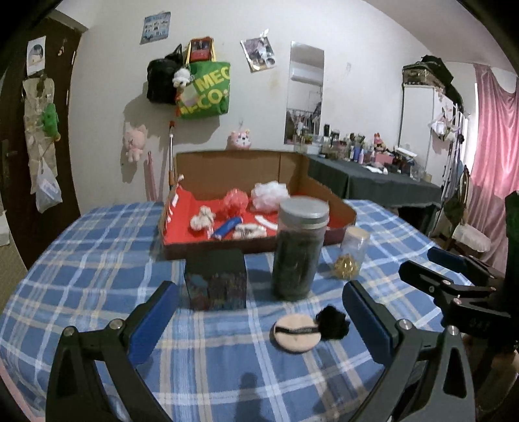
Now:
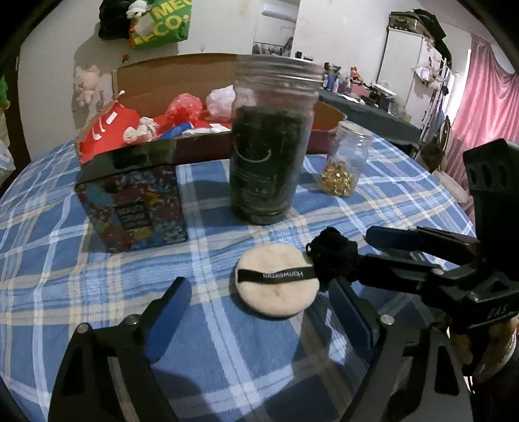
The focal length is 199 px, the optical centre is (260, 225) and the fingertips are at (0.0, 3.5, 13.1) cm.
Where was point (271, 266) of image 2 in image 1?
[294, 325]
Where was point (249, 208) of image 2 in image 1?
[284, 292]
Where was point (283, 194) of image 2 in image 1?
[304, 285]
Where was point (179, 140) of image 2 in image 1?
[240, 244]
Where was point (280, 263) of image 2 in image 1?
[299, 324]
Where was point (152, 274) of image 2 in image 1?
[224, 326]
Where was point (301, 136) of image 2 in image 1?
[315, 253]
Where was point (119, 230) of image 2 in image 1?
[205, 299]
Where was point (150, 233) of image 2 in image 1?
[224, 302]
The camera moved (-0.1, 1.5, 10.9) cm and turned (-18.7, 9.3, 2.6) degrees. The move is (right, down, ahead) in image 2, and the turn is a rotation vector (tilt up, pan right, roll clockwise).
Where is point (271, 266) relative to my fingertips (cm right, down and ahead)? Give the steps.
Same point in image 1: (294, 325)
Lens distortion: too large to triangulate
Depth ≈ 12.4 cm
Right of the camera = (x - centre x) * depth / focal length = (271 - 260) * 12.4 / 199 = 0.7 cm
Down from the camera = (y - centre y) * depth / focal length = (266 - 225) * 12.4 / 199 = 2.6 cm
Offset = (right, down, depth) - fingertips = (0.7, 2.6, 12.4) - (0.0, 3.5, 13.1) = (0.7, -0.9, -0.7) cm
Is that point where the fingertips would close? maybe
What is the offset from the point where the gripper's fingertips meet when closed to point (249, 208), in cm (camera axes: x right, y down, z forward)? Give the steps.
Same point in image 1: (284, 292)
Lens distortion: too large to triangulate
Depth ≈ 15.7 cm
Right of the camera = (x - centre x) * depth / focal length = (249 - 260) * 15.7 / 199 = -0.9 cm
Down from the camera = (y - centre y) * depth / focal length = (208 - 225) * 15.7 / 199 = -1.3 cm
Offset = (right, down, depth) - fingertips = (-0.9, -1.3, 15.7) - (0.0, 3.5, 13.1) = (-0.9, -4.8, 2.6) cm
Is that point where the fingertips would close? no
